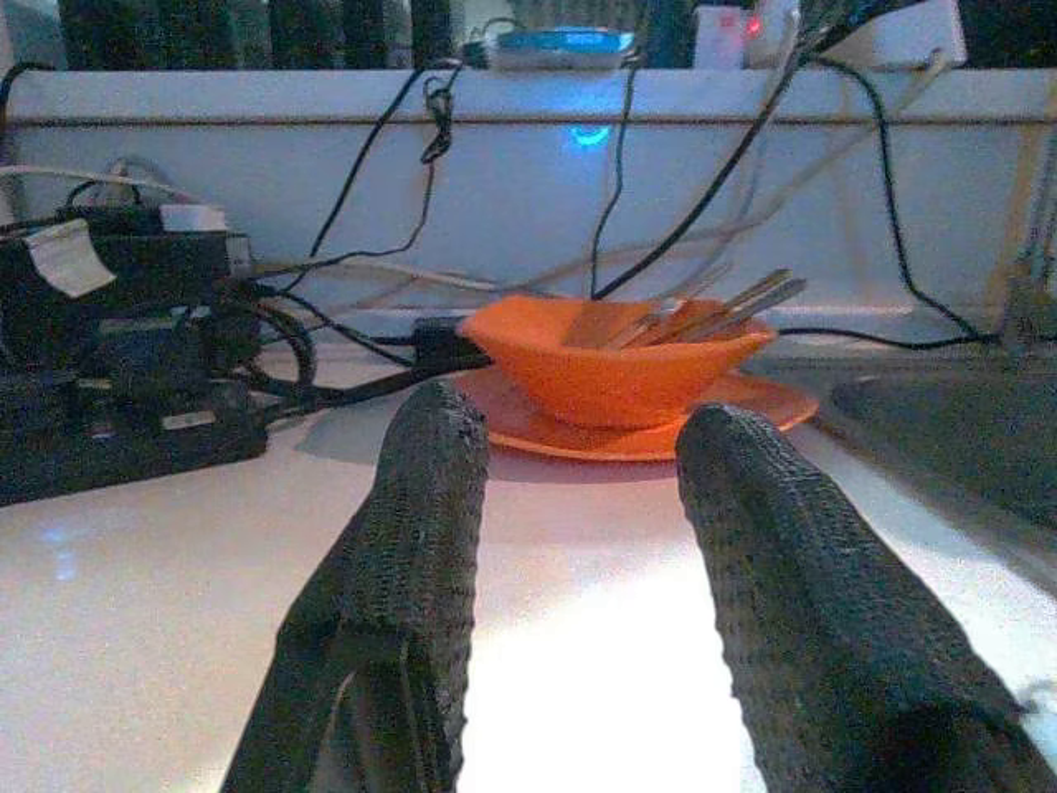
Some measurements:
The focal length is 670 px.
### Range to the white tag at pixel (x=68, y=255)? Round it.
46 centimeters

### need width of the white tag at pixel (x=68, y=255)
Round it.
4 centimeters

